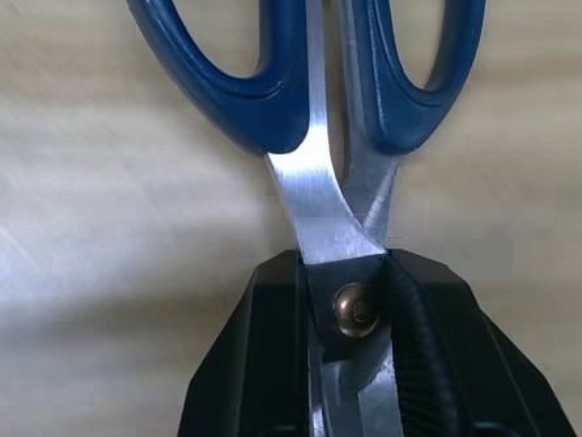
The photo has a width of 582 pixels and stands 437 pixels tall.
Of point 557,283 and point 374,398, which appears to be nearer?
point 374,398

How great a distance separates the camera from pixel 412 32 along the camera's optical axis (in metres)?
0.120

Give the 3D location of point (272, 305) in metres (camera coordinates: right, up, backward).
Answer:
(-0.003, -0.013, -0.077)

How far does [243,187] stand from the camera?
4.16 inches

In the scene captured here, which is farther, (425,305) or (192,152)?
(192,152)

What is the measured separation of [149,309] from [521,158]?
0.301 feet

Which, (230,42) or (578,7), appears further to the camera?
(578,7)

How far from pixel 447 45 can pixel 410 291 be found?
0.065 m

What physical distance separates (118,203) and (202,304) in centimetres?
2.6

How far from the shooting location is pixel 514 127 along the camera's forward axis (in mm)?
125

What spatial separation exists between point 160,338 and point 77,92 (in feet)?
0.166

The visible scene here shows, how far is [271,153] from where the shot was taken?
0.309 ft

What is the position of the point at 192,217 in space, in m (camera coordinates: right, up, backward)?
(-0.019, 0.000, -0.103)

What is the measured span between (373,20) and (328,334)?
0.062 metres

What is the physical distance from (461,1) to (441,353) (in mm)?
88

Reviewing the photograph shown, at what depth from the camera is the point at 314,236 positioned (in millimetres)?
94

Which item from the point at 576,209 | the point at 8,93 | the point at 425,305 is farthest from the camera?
the point at 576,209

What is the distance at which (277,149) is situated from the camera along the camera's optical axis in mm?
93

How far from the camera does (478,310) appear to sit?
7.6 cm

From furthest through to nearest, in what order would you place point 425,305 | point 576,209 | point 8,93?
point 576,209 > point 8,93 > point 425,305

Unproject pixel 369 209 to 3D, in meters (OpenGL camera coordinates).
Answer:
(0.015, 0.002, -0.102)

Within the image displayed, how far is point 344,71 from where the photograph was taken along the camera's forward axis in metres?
0.105

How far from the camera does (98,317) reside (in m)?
0.100
